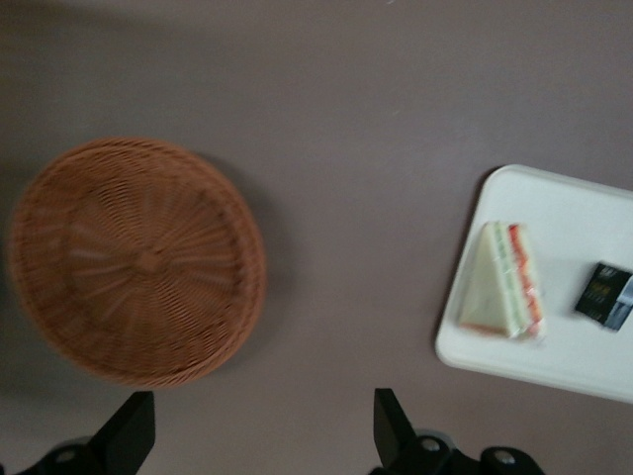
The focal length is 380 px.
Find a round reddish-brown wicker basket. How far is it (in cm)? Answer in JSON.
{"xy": [134, 259], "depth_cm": 47.5}
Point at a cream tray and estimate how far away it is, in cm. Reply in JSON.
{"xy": [564, 213], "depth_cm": 47.4}
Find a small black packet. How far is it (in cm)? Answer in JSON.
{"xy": [604, 295], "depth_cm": 46.1}
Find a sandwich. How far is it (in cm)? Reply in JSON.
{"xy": [504, 283], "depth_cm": 43.0}
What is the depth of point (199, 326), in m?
0.49
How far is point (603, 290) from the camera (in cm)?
46.5
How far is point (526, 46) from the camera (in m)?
0.44
